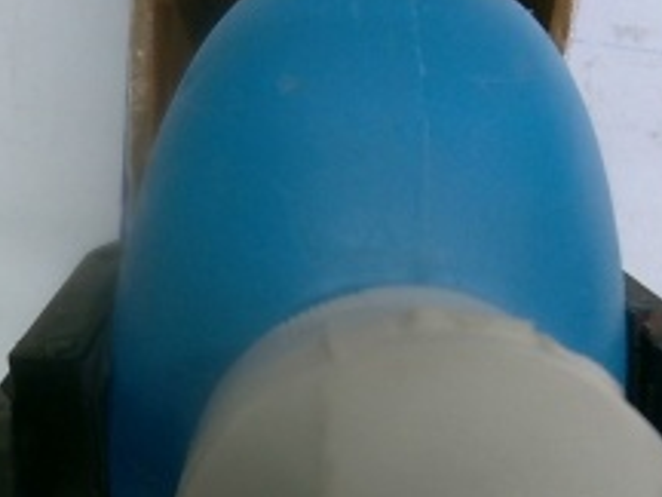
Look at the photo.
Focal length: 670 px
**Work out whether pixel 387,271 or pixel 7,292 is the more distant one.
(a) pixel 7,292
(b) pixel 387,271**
a

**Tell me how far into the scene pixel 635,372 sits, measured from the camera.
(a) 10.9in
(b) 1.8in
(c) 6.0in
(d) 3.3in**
d

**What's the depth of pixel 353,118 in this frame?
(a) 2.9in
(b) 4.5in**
a

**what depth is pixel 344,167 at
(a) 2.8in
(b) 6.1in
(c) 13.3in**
a

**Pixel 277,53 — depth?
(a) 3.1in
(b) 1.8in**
a

